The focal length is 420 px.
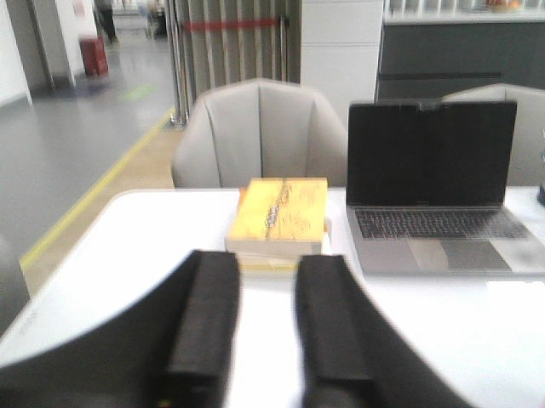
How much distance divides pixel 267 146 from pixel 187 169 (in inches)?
9.58

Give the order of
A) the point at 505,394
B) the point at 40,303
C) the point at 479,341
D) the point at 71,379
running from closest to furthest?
1. the point at 71,379
2. the point at 505,394
3. the point at 479,341
4. the point at 40,303

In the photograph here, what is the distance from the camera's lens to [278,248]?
61.9 cm

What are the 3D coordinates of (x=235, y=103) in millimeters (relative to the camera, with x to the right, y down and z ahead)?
(-103, -223, 1135)

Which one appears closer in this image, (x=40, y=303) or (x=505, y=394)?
(x=505, y=394)

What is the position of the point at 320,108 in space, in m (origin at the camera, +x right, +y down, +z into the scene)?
(0.128, -0.207, 1.125)

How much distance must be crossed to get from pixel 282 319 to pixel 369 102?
0.421 meters

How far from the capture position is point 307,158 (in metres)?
1.145

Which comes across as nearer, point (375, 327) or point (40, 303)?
point (375, 327)

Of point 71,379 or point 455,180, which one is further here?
point 455,180

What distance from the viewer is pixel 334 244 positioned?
2.341 feet

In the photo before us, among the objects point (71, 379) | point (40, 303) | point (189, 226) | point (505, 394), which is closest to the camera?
point (71, 379)

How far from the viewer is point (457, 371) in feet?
1.577

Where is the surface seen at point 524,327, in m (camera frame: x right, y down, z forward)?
(0.321, 0.183, 0.538)

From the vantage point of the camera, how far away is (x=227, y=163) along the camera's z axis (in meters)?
1.145

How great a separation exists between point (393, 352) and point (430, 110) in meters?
0.748

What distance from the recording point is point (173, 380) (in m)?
0.074

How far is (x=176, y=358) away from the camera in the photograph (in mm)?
76

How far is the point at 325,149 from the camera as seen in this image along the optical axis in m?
1.098

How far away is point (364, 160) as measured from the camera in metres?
0.786

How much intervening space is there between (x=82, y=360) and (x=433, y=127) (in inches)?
30.75

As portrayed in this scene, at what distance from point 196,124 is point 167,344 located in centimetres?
105.6

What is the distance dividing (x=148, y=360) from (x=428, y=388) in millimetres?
46
